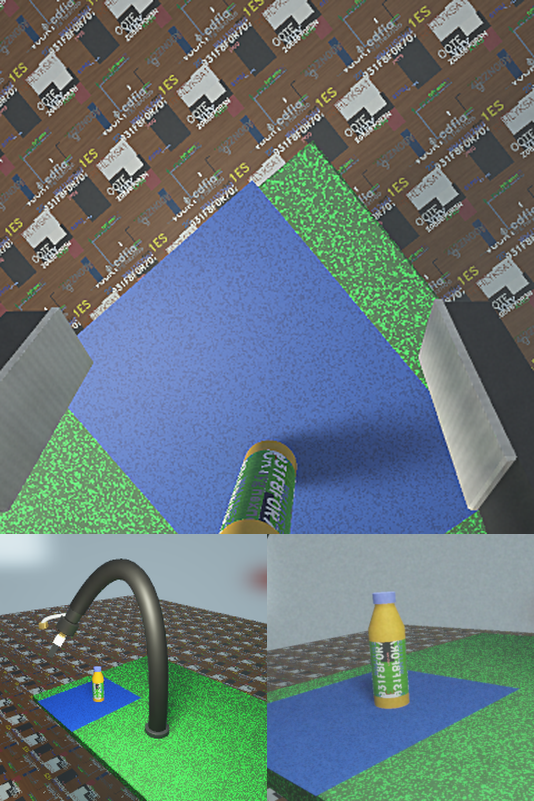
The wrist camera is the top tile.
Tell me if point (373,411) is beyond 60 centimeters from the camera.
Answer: No.
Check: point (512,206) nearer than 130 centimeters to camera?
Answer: Yes.
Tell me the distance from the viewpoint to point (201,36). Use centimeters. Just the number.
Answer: 101.4
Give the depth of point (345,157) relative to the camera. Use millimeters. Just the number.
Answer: 981
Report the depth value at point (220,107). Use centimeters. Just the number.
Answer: 102.4
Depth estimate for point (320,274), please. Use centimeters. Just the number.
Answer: 30.0
